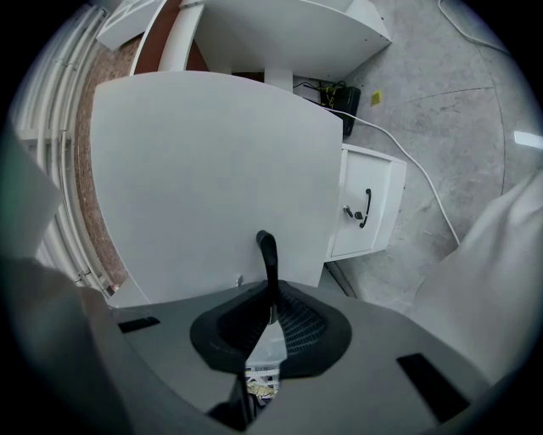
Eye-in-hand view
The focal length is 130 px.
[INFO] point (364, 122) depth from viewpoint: 41 cm
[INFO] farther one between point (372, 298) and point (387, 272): point (372, 298)
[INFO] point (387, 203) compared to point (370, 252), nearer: point (387, 203)
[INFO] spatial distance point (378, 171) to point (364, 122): 32 cm
